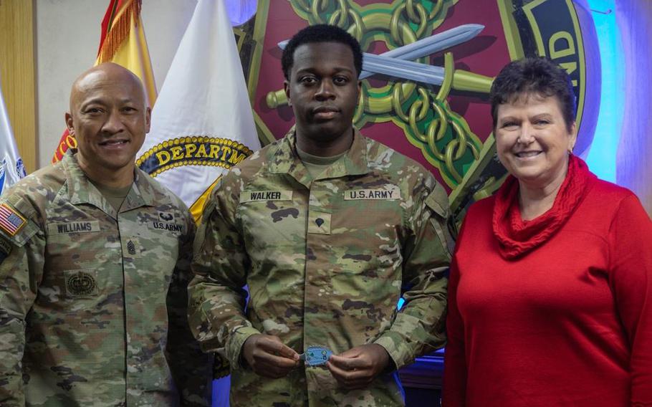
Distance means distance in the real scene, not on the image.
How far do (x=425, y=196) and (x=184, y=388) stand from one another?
0.94 meters

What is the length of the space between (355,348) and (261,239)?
0.39 metres

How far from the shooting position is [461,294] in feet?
5.38

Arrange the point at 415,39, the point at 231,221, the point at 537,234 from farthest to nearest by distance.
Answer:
the point at 415,39 → the point at 231,221 → the point at 537,234

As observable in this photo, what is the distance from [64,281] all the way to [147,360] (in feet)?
1.03

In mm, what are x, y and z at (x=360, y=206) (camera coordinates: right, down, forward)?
(94, 9, 1777)

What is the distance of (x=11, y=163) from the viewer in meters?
2.56

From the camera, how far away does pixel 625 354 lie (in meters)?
1.45

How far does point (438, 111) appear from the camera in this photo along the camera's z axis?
2.34m

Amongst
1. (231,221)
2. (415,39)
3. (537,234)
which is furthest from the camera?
(415,39)

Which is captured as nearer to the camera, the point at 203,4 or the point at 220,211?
the point at 220,211

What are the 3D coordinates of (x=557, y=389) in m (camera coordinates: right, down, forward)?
(0.52, 0.42, 1.48)

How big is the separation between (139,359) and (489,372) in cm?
93

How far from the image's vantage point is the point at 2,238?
1.62 metres

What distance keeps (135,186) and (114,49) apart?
0.81 metres

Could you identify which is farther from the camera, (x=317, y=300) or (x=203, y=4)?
(x=203, y=4)

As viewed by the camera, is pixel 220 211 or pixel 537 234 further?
pixel 220 211

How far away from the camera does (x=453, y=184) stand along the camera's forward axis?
7.68 feet

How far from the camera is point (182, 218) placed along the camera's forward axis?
2004mm

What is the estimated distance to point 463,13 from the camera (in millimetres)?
2309

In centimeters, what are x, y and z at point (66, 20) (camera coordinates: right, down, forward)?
(-107, -75, 271)

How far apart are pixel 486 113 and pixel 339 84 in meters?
0.74

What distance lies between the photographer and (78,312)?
1735 mm
